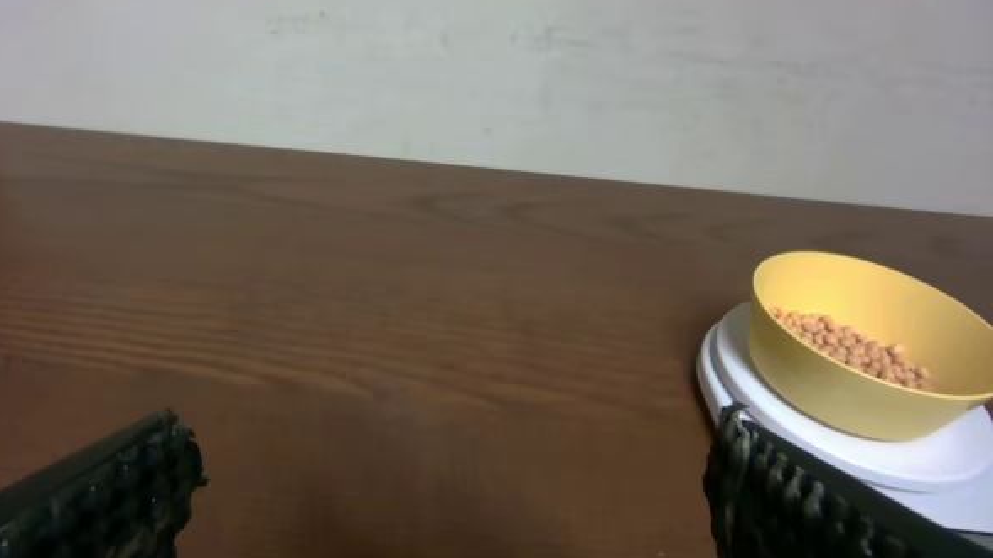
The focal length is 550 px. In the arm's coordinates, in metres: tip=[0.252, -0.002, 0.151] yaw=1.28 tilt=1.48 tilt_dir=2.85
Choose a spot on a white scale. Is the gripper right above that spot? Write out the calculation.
White scale: at (931, 472)
Spot straight below the gripper: below the image
Gap right in the image ≈ 0.242 m
Gap up in the image ≈ 0.107 m
Image right, in the arm's axes = (cos(yaw), sin(yaw)) = (cos(1.28), sin(1.28)) = (0.287, 0.958)
Image up, in the arm's axes = (-sin(yaw), cos(yaw)) = (-0.958, 0.287)
Move = gap right · image right + gap up · image up = 0.242 · (0.287, 0.958) + 0.107 · (-0.958, 0.287) = (-0.033, 0.263) m
Target = tip + move = (0.252, -0.002) + (-0.033, 0.263) = (0.219, 0.261) m
Length of the move = √((-0.033)² + 0.263²) = 0.265 m
Lined up (within 0.02 m)? 0.265 ≥ 0.02, so no
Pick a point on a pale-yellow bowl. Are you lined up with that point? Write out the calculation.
Pale-yellow bowl: at (879, 300)
Spot straight below the gripper: below the image
Gap right in the image ≈ 0.260 m
Gap up in the image ≈ 0.201 m
Image right, in the arm's axes = (cos(yaw), sin(yaw)) = (cos(1.28), sin(1.28)) = (0.287, 0.958)
Image up, in the arm's axes = (-sin(yaw), cos(yaw)) = (-0.958, 0.287)
Move = gap right · image right + gap up · image up = 0.260 · (0.287, 0.958) + 0.201 · (-0.958, 0.287) = (-0.118, 0.307) m
Target = tip + move = (0.252, -0.002) + (-0.118, 0.307) = (0.134, 0.305) m
Length of the move = √((-0.118)² + 0.307²) = 0.329 m
Lined up (within 0.02 m)? 0.329 ≥ 0.02, so no
